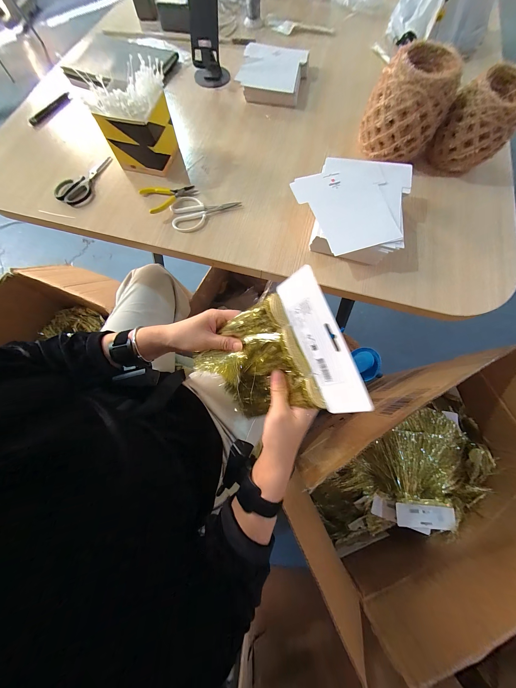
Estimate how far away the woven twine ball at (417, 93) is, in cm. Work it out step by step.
Opposite edges: (438, 43), (380, 161)
Actual size across the view ≈ 26.9 cm
Size in the image = √((438 − 380)² + (161 − 43)²) = 131 px
Focal length ≈ 220 px
Depth = focal length × actual size ÷ size in the image = 220 × 26.9 ÷ 131 = 45.2 cm
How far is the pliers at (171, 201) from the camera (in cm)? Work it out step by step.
Opposite edges: (140, 194), (197, 191)
Actual size across the view ≈ 12.0 cm
Size in the image = √((197 − 140)² + (194 − 191)²) = 57 px
Depth = focal length × actual size ÷ size in the image = 220 × 12.0 ÷ 57 = 46.3 cm
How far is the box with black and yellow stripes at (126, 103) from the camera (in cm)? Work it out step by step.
Opposite edges: (126, 40), (126, 171)
Actual size across the view ≈ 26.0 cm
Size in the image = 171 − 40 = 131 px
Depth = focal length × actual size ÷ size in the image = 220 × 26.0 ÷ 131 = 43.7 cm
